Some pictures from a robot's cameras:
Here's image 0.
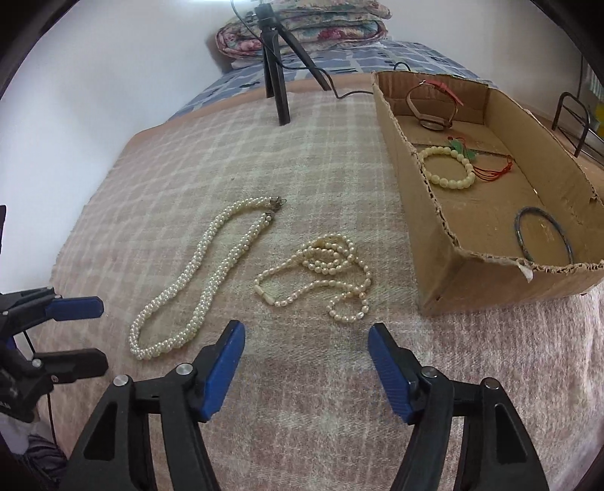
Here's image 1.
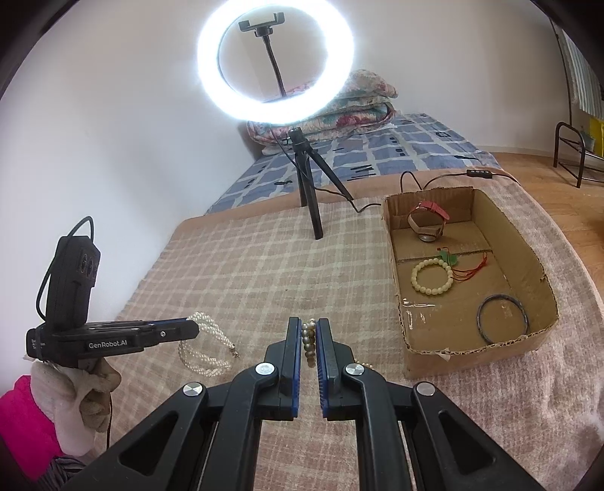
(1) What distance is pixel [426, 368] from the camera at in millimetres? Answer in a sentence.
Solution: The distance between the camera and pixel [426, 368] comes out to 167 mm.
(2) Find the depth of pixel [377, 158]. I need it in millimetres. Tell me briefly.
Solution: Pixel [377, 158] lies at roughly 673 mm from the camera.
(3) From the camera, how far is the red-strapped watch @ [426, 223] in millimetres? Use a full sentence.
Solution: The photo places the red-strapped watch @ [426, 223] at a depth of 338 mm.
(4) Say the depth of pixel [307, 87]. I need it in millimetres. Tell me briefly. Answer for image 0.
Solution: Measured from the camera, pixel [307, 87] is 335 mm away.
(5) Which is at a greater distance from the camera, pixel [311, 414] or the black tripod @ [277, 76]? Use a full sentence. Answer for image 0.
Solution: Of pixel [311, 414] and the black tripod @ [277, 76], the one with the larger depth is the black tripod @ [277, 76].
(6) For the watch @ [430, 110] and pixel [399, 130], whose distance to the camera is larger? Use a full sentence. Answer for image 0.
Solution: Of the pair the watch @ [430, 110] and pixel [399, 130], the one farther out is the watch @ [430, 110].
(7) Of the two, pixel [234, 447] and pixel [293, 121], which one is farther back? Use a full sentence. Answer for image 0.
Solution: Of pixel [234, 447] and pixel [293, 121], the camera is farther from pixel [293, 121].
